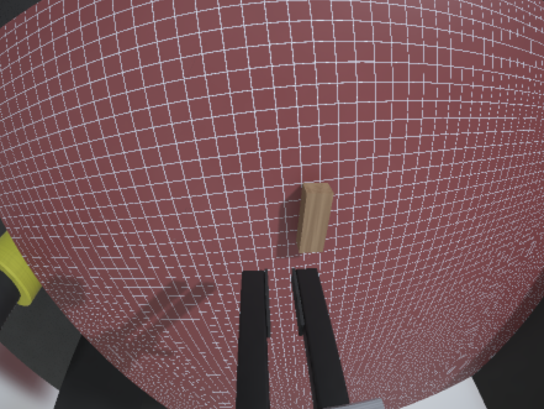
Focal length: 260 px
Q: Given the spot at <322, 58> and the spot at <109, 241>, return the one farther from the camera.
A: The spot at <109, 241>.
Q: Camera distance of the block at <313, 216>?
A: 17.9 centimetres.
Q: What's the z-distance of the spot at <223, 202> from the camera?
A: 18.4 centimetres.
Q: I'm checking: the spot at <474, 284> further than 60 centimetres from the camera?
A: No.
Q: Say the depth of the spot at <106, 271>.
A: 21.5 centimetres.
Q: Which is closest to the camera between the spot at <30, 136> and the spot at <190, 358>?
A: The spot at <30, 136>.
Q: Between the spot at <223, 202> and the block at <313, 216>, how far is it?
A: 6.4 centimetres.
